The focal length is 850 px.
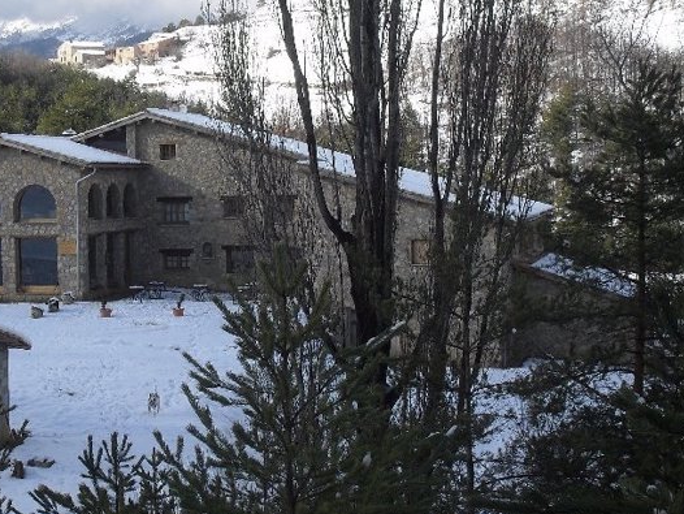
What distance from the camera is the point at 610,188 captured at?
13.8 metres

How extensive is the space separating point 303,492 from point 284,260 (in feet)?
4.13

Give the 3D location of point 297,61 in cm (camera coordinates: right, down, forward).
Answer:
(-49, -214, 926)

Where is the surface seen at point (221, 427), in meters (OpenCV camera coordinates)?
(-2.12, 3.00, 15.08)

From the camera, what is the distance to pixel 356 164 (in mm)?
8915

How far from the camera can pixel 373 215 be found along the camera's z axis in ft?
28.8

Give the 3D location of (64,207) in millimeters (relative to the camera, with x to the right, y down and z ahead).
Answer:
(-9395, -1668, 28473)

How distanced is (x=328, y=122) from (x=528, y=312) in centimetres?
354

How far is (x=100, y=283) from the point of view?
1174 inches

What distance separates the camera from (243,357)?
4806mm

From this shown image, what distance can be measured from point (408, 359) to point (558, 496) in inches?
68.7

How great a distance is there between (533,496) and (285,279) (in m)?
3.48

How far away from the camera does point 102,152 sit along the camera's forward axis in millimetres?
30443

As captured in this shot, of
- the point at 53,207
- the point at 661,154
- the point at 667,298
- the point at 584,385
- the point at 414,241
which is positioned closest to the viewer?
the point at 667,298

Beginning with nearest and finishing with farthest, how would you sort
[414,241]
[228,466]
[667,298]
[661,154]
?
[228,466], [667,298], [661,154], [414,241]

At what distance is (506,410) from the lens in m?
15.1

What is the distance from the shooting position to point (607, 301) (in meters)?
17.1

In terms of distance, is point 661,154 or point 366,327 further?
point 661,154

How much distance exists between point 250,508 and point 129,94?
57804 mm

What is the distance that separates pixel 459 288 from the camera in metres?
10.2

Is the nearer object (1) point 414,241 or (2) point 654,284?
(2) point 654,284

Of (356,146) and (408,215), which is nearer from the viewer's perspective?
(356,146)

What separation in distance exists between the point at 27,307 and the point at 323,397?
24689 millimetres
